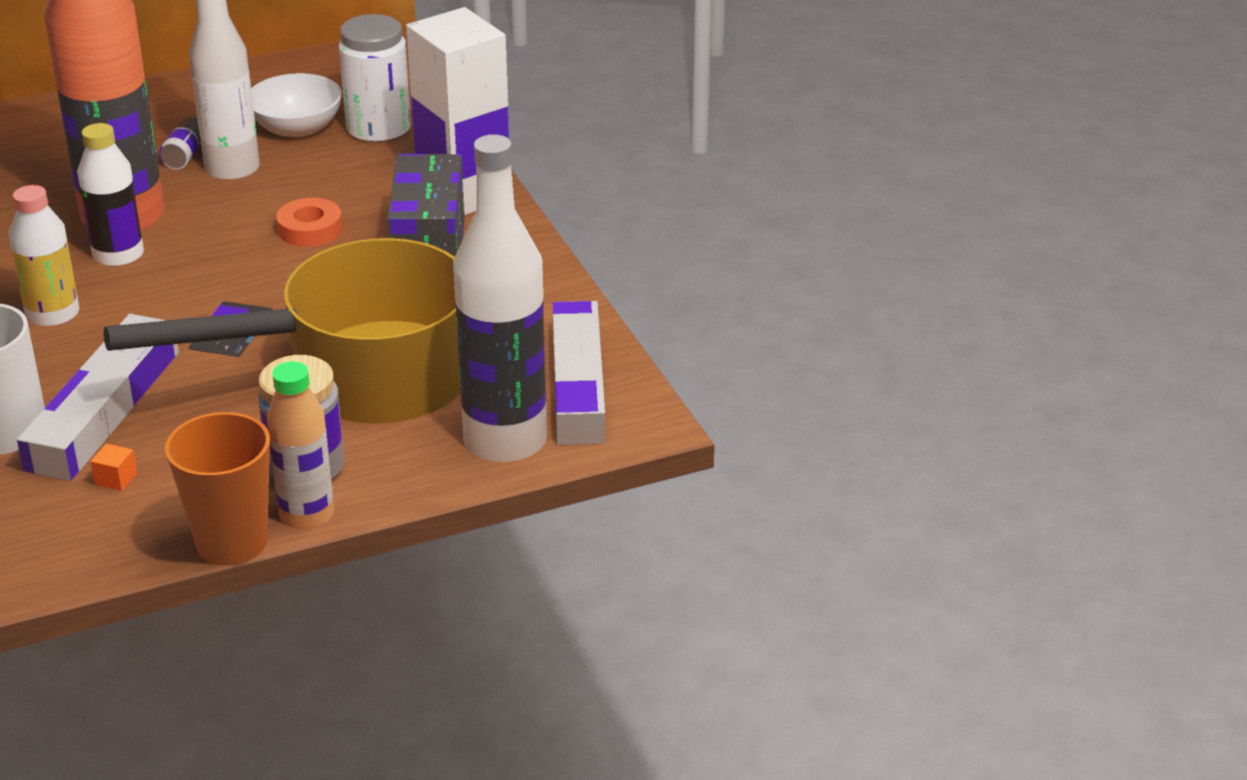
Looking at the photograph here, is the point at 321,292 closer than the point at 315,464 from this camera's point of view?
No

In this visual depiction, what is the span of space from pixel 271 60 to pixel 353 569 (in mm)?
689

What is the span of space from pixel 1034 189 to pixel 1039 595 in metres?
1.055

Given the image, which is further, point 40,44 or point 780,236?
point 780,236

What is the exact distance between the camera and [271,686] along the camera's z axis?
2.567 meters

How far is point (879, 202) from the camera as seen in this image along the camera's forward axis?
3.514m

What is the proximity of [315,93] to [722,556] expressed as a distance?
0.843 metres

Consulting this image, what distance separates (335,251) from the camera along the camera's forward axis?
1.960 metres

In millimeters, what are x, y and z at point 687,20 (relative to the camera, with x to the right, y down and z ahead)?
(126, -727, 4079)

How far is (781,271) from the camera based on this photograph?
10.952 feet

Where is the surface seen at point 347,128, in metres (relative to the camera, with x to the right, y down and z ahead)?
(-0.310, -0.294, 2.325)

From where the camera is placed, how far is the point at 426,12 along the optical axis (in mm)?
4111

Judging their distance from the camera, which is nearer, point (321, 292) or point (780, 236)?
point (321, 292)

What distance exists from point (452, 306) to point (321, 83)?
0.504 metres

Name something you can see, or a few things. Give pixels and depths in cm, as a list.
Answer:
- bottle (500, 319): 175.7 cm
- pot (357, 306): 200.4 cm

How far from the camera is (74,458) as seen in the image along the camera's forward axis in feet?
5.977

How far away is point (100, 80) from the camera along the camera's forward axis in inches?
81.04

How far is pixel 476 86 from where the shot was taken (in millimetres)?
2115
